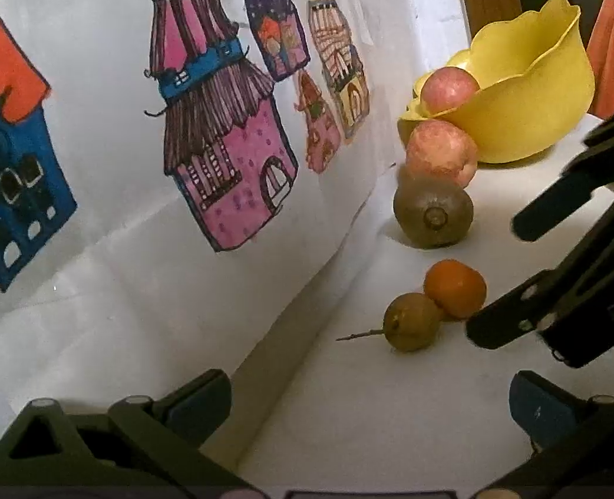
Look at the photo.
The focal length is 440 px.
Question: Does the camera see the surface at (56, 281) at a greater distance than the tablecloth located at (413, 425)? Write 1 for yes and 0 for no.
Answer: 0

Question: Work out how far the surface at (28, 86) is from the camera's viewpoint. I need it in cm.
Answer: About 11 centimetres.

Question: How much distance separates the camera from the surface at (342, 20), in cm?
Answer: The depth is 30 centimetres.

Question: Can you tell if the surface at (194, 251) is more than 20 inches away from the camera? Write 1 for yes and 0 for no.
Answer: 0

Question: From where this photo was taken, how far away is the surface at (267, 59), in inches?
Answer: Roughly 8 inches.

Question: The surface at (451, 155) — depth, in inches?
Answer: Estimated at 13 inches.

